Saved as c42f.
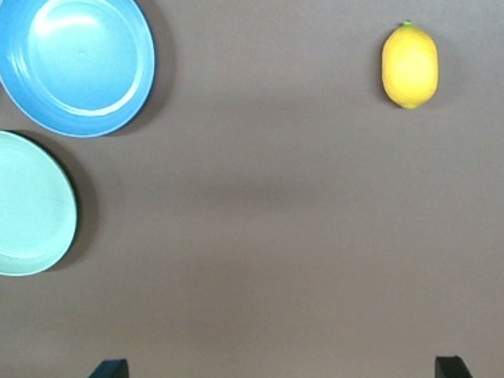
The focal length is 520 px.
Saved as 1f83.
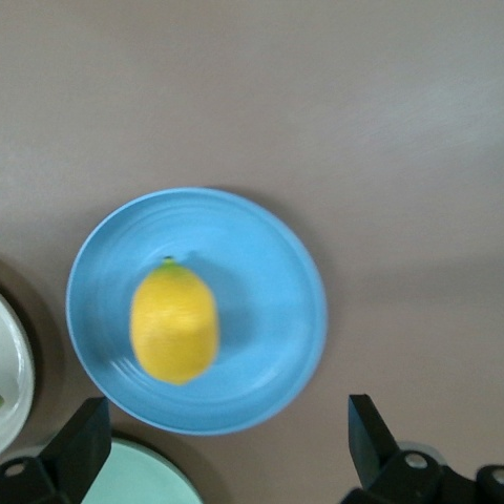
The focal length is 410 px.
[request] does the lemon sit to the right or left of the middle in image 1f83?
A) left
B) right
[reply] A
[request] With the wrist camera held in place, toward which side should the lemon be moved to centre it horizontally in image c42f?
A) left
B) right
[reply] A
